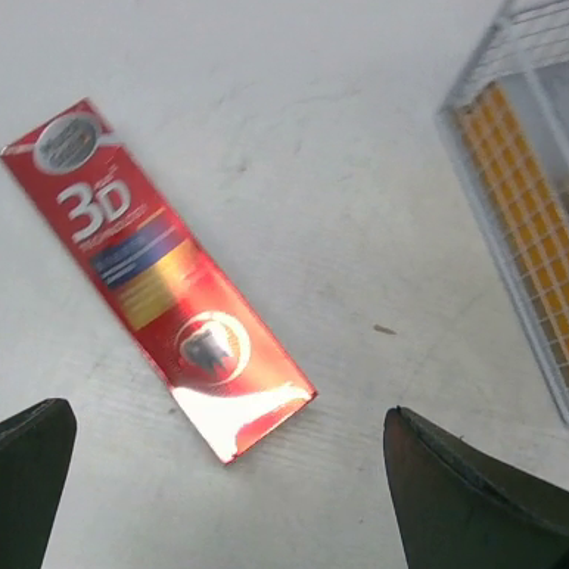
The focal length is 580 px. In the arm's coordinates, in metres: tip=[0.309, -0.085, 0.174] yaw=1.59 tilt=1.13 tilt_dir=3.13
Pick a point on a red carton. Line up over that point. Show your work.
Red carton: at (227, 370)
Where the gripper would land: (223, 452)
Error right in the picture ≈ 0.002 m
Error up in the picture ≈ 0.038 m
Picture right, in the arm's axes = (cos(yaw), sin(yaw)) = (cos(1.59), sin(1.59)) = (-0.019, 1.000)
Picture up, in the arm's axes = (-sin(yaw), cos(yaw)) = (-1.000, -0.019)
Move = error right × picture right + error up × picture up = 0.002 × (-0.019, 1.000) + 0.038 × (-1.000, -0.019) = (-0.038, 0.001) m
New position = tip + move = (0.309, -0.085) + (-0.038, 0.001) = (0.271, -0.084) m
Distance to move = √((-0.038)² + 0.001²) = 0.038 m
Already lined up (within 0.02 m)? 0.038 ≥ 0.02, so no
